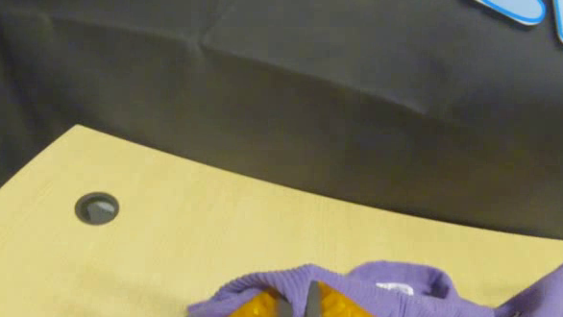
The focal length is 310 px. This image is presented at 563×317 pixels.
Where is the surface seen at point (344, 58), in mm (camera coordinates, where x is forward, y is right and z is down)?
(367, 79, -146)

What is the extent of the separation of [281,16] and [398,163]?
0.954 feet

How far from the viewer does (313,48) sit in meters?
0.369

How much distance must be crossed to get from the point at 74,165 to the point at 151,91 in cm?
18.2

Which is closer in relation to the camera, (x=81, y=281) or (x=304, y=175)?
(x=81, y=281)

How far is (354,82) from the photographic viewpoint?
37.9 centimetres

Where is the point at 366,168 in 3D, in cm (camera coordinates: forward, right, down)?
(44.8, 12.7, 1.8)

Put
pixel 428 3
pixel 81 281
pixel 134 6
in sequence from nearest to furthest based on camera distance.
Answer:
pixel 81 281, pixel 428 3, pixel 134 6

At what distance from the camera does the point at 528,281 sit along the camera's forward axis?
1.238ft

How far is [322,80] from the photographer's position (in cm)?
38.5

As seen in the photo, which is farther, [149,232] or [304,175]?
[304,175]

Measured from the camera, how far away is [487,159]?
16.08 inches

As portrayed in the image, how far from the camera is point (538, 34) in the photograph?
289mm

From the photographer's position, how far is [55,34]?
0.435 metres

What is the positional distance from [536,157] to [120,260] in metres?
0.636

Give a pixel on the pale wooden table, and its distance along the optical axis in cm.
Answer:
(68, 295), 23.6 cm

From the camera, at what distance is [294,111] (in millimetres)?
413

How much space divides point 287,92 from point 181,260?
276mm
